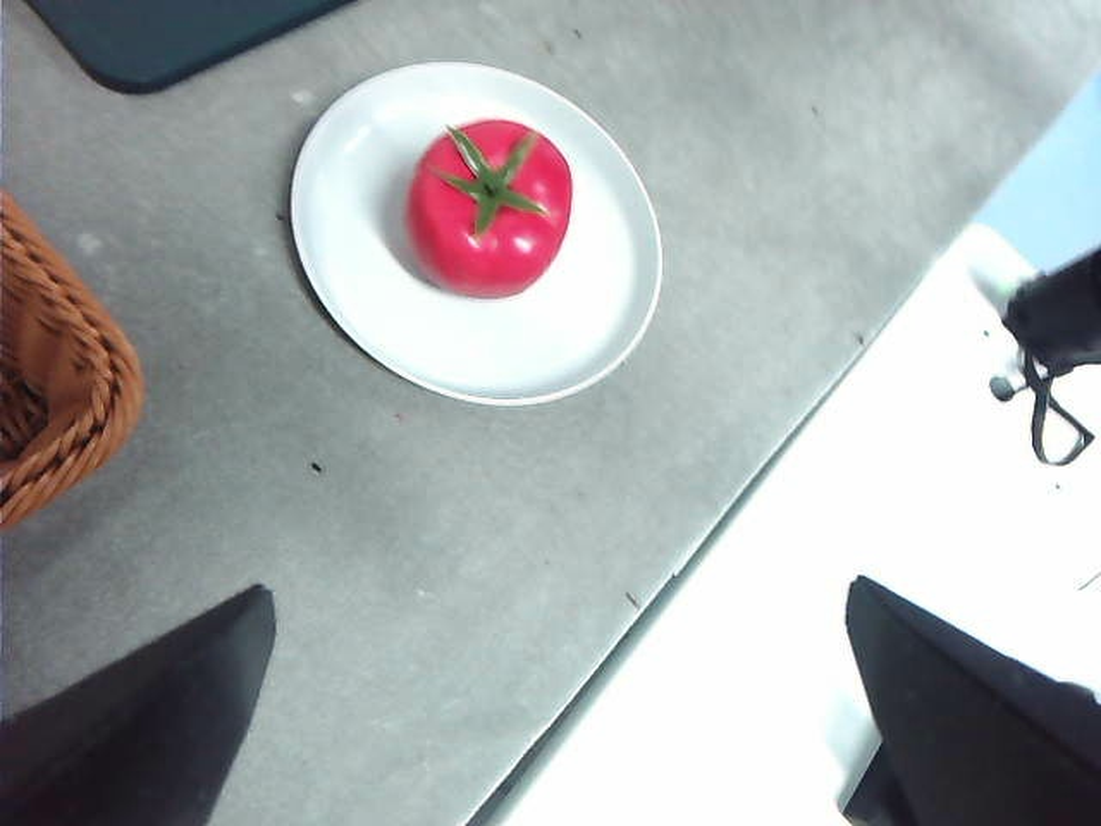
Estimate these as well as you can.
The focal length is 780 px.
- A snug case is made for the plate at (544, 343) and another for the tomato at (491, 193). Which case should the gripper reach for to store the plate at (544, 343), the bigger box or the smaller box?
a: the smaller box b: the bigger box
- b
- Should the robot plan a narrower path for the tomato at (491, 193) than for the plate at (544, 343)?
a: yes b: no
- a
